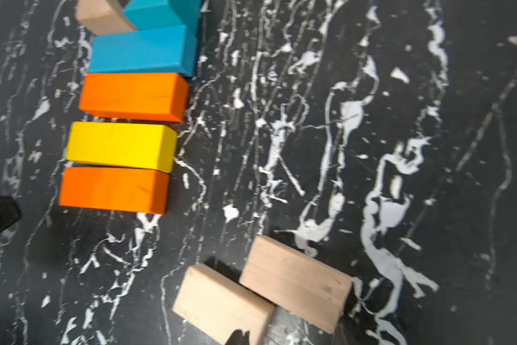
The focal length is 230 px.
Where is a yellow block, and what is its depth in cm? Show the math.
Pixel: (132, 145)
Edge pixels: (119, 166), (124, 123)
Size in pixels = √((124 − 119)² + (166 − 123)²) = 43 px
Actual size ≈ 3.0 cm
Distance from the camera = focal length × actual size ÷ size in pixels = 230 × 3.0 ÷ 43 = 16.0 cm
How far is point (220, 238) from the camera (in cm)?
16.1
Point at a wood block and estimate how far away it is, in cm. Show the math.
Pixel: (218, 305)
Edge pixels: (181, 286), (265, 334)
Size in pixels = √((265 − 181)² + (334 − 286)²) = 97 px
Actual size ≈ 6.0 cm
Distance from the camera = focal length × actual size ÷ size in pixels = 230 × 6.0 ÷ 97 = 14.2 cm
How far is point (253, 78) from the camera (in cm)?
16.9
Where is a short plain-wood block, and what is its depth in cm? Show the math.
Pixel: (299, 283)
Edge pixels: (247, 259), (343, 306)
Size in pixels = √((343 − 247)² + (306 − 259)²) = 107 px
Actual size ≈ 5.9 cm
Distance from the camera = focal length × actual size ÷ size in pixels = 230 × 5.9 ÷ 107 = 12.7 cm
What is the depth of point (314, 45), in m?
0.160
